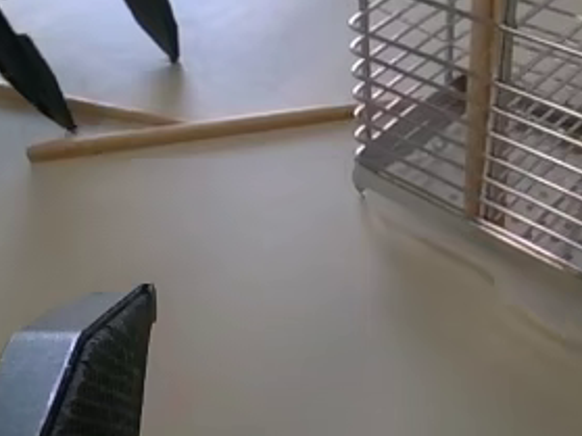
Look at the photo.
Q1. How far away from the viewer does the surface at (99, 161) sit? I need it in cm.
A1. around 39.6 centimeters

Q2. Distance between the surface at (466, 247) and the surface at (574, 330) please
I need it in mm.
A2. around 55 millimeters

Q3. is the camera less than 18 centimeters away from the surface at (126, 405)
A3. yep

